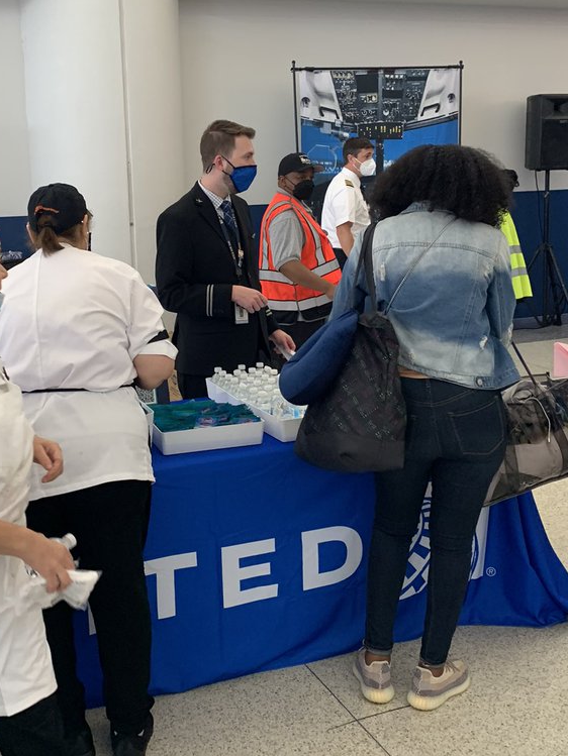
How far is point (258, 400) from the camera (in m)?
2.711
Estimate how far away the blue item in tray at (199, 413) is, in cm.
254.1
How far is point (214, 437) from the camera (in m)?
2.465
